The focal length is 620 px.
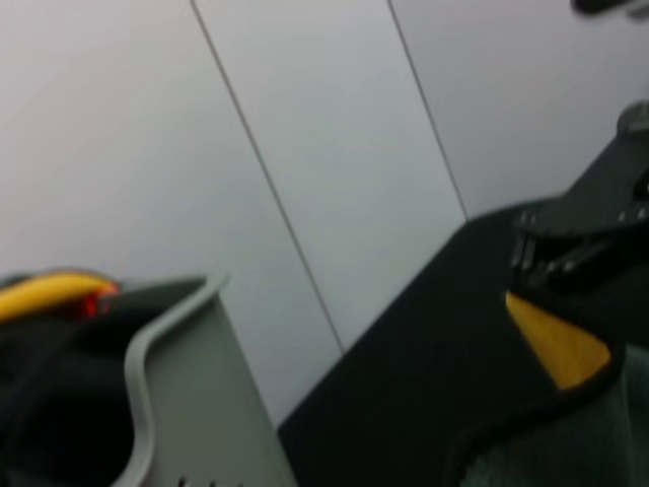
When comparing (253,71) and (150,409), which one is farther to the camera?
(253,71)

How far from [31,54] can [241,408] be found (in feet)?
1.111

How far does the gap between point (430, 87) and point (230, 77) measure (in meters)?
0.381

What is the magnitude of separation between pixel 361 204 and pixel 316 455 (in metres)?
0.332

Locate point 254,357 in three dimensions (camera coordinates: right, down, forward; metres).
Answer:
(-0.057, 0.100, 0.557)

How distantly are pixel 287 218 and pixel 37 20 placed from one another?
287 mm

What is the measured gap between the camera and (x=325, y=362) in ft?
2.070

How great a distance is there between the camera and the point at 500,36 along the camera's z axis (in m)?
0.835

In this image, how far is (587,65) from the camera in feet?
2.624

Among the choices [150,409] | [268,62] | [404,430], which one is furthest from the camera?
[268,62]

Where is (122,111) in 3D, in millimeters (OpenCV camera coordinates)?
(-159, -110, 506)

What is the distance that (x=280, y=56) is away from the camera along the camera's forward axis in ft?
2.255

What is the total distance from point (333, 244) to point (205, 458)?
47.3 centimetres

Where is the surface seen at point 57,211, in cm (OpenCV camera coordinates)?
(-18.7, -2.5, 44.8)

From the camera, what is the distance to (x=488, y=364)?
0.550 meters

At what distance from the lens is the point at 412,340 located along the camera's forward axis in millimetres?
647

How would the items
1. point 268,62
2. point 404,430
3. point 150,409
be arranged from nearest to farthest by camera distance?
point 150,409
point 404,430
point 268,62

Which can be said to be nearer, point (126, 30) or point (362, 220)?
point (126, 30)

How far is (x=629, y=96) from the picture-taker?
78.9 cm

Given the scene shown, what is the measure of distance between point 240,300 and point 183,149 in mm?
145

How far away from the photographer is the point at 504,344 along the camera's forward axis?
57.1cm

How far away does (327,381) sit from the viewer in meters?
0.607

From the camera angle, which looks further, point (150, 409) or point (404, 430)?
point (404, 430)
